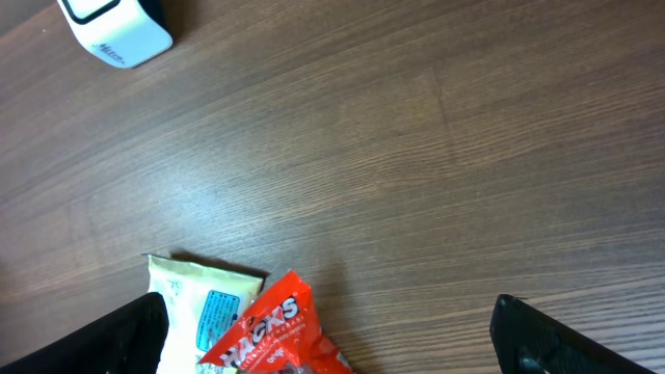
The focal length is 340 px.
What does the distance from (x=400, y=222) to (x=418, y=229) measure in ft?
0.056

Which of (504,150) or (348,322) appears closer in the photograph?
(504,150)

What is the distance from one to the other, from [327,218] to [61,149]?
1.259ft

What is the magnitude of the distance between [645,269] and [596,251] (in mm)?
34

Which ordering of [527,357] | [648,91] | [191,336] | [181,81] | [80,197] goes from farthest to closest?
[80,197] → [181,81] → [191,336] → [648,91] → [527,357]

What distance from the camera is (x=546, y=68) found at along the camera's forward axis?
0.286 metres

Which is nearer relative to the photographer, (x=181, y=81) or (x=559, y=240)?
(x=559, y=240)

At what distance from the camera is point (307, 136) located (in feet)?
1.138

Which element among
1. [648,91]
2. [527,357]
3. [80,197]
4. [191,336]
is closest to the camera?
[527,357]

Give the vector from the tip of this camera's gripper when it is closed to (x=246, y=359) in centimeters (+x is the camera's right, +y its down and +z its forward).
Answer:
(-7.1, 11.6, 19.5)

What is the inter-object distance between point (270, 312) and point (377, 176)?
15.6cm

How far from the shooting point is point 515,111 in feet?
0.957

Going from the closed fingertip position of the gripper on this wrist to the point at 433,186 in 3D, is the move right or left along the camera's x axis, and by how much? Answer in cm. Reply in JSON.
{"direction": "right", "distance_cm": 9.6}

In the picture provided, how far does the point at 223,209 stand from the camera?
0.372 meters

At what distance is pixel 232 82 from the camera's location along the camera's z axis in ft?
1.231

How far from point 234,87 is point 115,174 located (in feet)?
0.631

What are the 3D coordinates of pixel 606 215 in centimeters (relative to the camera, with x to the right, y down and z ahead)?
(22.4, 2.4, 26.9)

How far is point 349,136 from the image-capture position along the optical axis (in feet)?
1.096

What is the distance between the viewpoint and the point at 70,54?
45.1 cm

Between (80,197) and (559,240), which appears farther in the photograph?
(80,197)

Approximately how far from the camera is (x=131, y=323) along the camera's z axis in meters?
0.078

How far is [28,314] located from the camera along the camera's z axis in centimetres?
45.3

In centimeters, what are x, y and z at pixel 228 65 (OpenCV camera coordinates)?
(-11.4, -13.5, 37.8)

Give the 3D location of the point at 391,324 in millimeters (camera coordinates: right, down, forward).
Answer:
(58, 130, 315)

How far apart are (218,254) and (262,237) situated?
0.057 metres

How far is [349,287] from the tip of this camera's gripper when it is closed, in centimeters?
24.2

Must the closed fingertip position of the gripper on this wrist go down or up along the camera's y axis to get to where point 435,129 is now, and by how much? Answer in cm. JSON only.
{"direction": "up", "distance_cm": 8.7}
